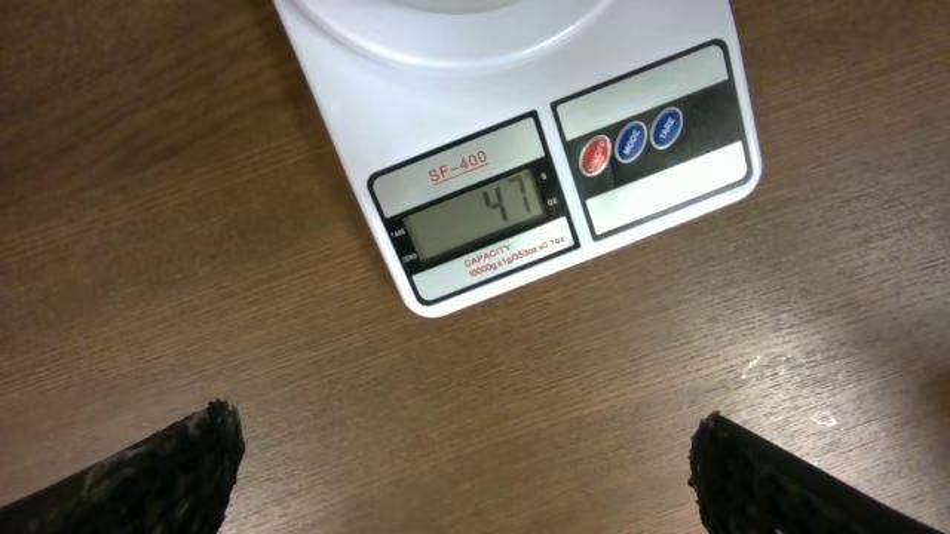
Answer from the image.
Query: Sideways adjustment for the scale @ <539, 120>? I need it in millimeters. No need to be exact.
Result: Roughly 24 mm to the right.
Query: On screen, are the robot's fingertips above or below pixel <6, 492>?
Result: In the photo, the robot's fingertips are above pixel <6, 492>.
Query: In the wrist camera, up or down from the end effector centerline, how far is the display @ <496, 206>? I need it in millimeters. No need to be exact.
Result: Jog 11 mm up.
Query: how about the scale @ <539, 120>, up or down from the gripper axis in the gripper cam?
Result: Needs to go up.
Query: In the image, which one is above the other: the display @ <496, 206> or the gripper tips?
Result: In the image, the display @ <496, 206> is above the gripper tips.
